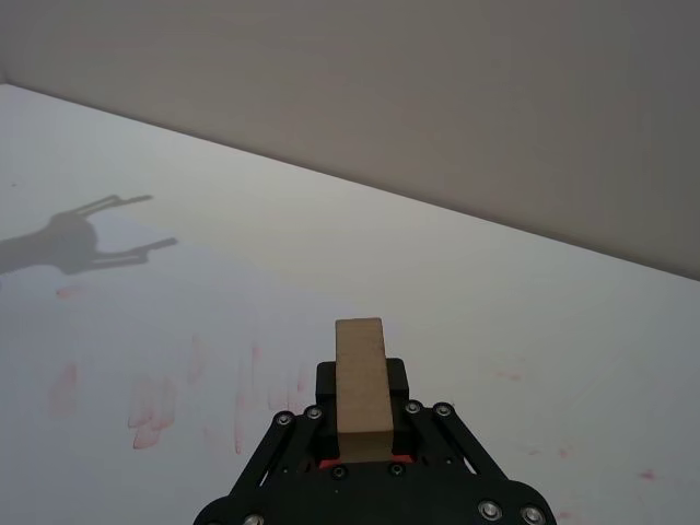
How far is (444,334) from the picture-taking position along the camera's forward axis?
305 mm

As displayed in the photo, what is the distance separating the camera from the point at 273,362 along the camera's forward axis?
27.5 cm

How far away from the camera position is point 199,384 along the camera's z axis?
0.845ft

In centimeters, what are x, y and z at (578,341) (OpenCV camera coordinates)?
(16.2, 5.7, 30.7)

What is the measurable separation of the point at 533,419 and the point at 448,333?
3.07 inches

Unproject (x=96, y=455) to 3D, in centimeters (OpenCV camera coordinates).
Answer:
(-13.1, 9.9, 21.9)

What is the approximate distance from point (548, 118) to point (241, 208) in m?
0.29

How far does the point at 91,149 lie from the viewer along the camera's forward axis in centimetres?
50.7

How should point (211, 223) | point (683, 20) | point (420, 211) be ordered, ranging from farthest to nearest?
point (420, 211) > point (211, 223) > point (683, 20)

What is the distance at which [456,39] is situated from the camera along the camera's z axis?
0.35m

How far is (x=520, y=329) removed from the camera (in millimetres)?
313

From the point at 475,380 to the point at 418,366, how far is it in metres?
0.04

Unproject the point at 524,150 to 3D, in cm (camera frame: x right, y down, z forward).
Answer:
(15.4, -10.1, 38.3)

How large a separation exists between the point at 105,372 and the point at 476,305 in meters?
0.26

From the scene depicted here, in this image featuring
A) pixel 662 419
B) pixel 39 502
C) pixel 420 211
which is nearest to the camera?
pixel 39 502

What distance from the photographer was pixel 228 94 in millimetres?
501

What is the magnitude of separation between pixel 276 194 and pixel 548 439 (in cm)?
33.1

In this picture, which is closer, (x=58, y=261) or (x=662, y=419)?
(x=662, y=419)

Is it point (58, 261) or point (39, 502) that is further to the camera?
point (58, 261)

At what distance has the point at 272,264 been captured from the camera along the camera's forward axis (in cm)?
35.4

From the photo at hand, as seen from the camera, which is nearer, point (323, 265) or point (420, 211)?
point (323, 265)

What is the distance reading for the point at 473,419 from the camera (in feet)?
0.82

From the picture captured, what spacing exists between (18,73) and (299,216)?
1.894 feet
